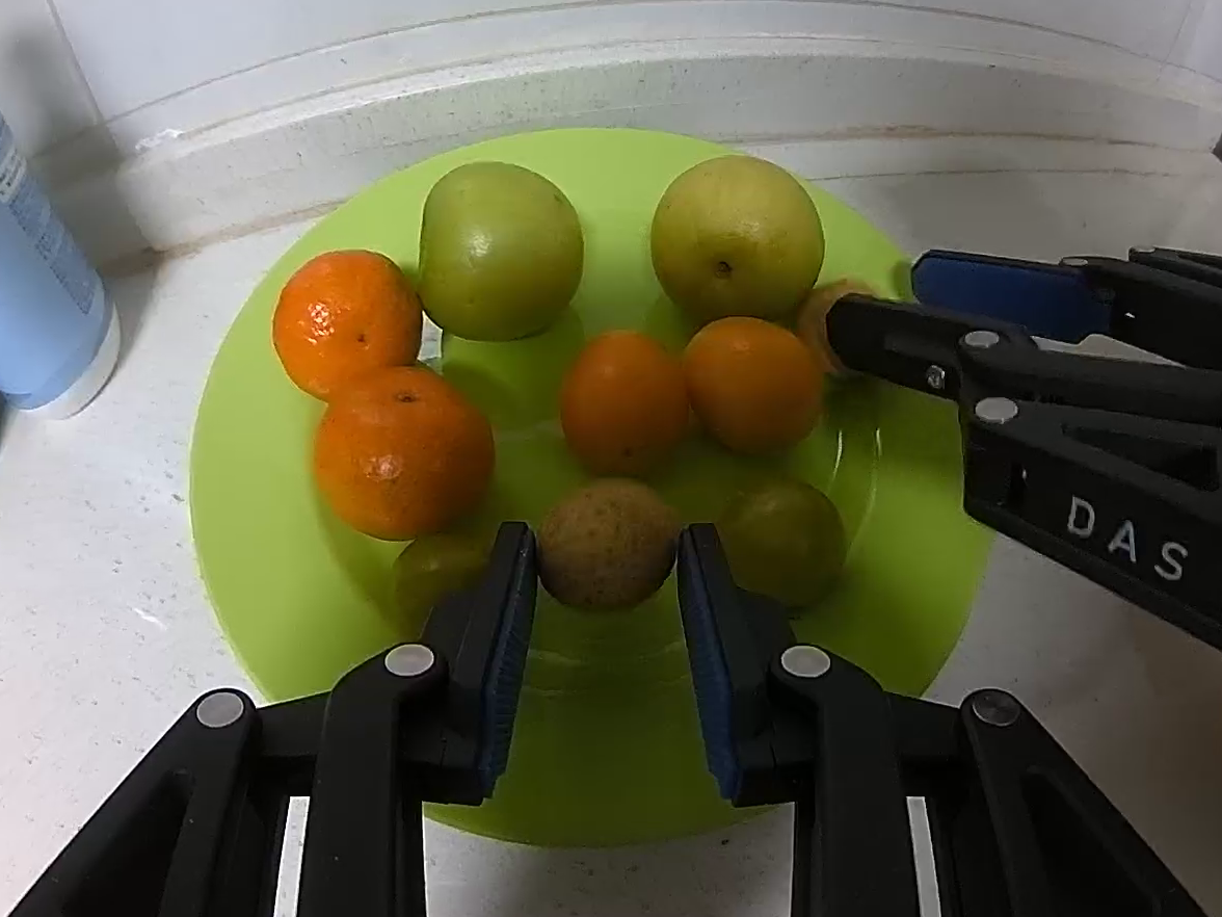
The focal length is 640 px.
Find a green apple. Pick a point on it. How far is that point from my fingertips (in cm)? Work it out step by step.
Where the fingertips would meet: at (604, 545), depth: about 13.1 cm
Green apple: at (501, 243), depth: about 15.7 cm
Forward = object depth - fingertip depth = 15.7 - 13.1 = 2.6 cm
Right of the fingertips: about -2.6 cm
Down from the fingertips: about -6.9 cm
Distance = sqrt(forward^2 + right^2 + down^2) = sqrt(2.6^2 + (-2.6)^2 + (-6.9)^2) = 7.8 cm
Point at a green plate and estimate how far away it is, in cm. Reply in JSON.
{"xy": [605, 755], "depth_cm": 11.5}
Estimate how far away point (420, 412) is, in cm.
13.4
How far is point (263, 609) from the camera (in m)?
0.13
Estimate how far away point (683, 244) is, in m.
0.17
